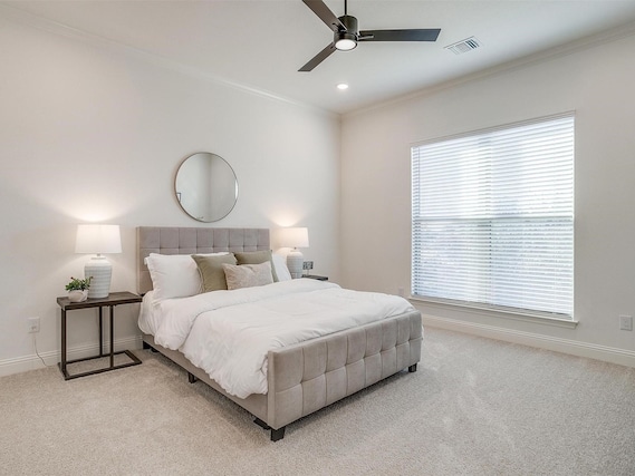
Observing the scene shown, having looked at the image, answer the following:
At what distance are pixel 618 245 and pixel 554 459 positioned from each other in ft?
7.74

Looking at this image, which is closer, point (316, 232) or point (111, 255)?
point (111, 255)

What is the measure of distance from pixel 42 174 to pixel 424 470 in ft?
11.9

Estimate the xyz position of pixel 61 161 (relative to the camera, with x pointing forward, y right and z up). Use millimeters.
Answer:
(3211, -2307, 694)

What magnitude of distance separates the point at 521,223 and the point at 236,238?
322cm

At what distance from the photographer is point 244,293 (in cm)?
321

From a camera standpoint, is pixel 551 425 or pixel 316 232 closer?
pixel 551 425

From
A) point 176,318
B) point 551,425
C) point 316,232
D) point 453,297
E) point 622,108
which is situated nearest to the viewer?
point 551,425

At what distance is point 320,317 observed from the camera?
2.63 meters

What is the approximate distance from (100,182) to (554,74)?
4634 millimetres

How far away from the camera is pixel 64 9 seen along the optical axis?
2.94m

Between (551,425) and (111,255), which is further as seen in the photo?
(111,255)

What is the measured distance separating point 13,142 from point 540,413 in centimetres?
451

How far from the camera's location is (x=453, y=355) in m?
3.63

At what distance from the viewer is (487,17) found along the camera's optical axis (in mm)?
3147

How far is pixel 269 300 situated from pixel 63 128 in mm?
2422

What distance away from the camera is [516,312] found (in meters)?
4.06

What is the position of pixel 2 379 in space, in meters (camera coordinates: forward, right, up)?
(2.86, -2.55, -1.15)

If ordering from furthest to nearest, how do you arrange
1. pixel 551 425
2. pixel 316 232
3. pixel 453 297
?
pixel 316 232 > pixel 453 297 > pixel 551 425

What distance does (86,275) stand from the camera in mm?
3139

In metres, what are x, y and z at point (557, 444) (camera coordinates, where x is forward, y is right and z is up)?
(2.14, 1.36, -1.17)

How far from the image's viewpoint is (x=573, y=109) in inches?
145

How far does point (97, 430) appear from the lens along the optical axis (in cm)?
216
